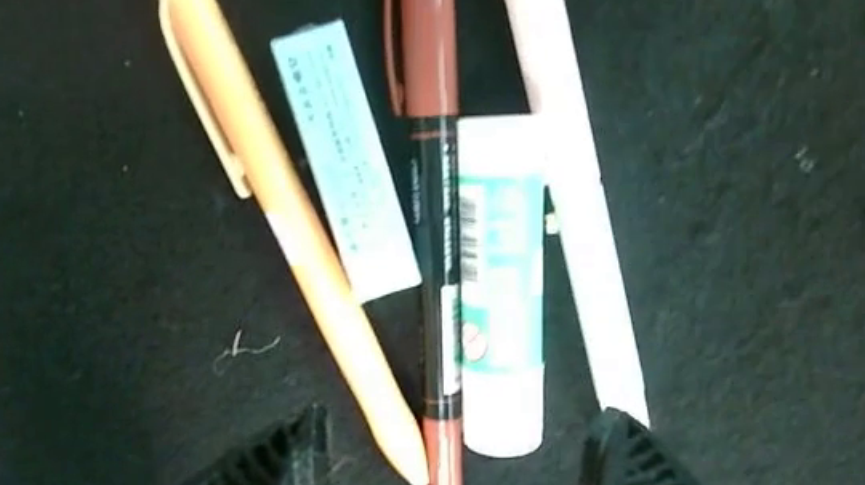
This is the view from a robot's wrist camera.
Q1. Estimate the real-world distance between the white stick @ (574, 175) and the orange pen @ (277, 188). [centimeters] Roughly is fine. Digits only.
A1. 7

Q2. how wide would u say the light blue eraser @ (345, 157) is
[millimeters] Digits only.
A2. 18

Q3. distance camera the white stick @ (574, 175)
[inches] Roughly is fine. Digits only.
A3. 7

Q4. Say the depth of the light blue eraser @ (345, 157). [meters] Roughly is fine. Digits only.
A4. 0.17

